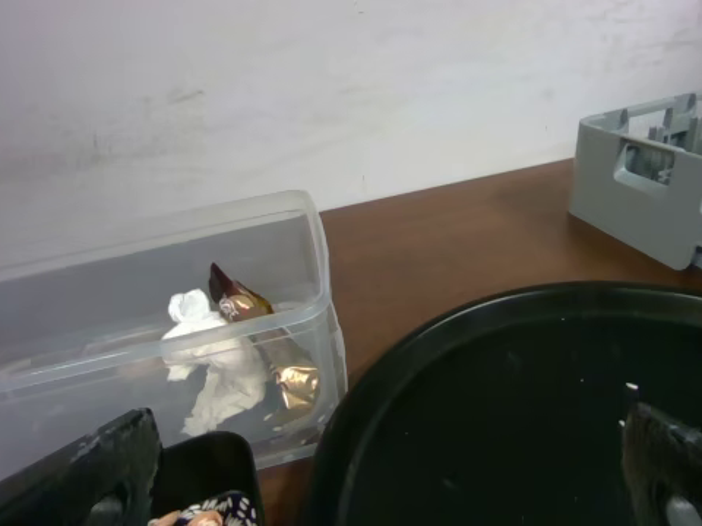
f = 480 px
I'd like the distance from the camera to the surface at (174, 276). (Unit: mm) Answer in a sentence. The range from the camera to the surface at (174, 276) is 427 mm.
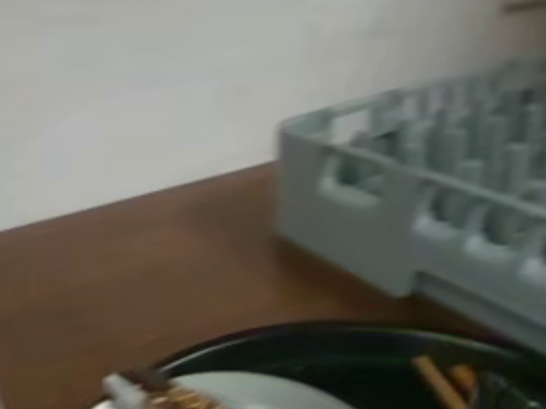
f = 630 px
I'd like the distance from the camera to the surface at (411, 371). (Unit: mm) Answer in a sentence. The range from the camera to the surface at (411, 371) is 417 mm.
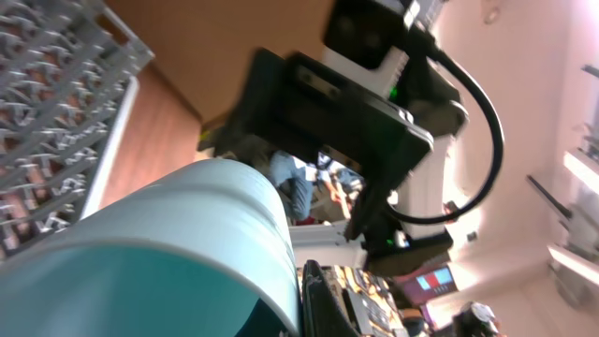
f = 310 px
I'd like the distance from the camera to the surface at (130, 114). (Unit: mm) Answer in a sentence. The range from the camera to the surface at (130, 114) is 627 mm.
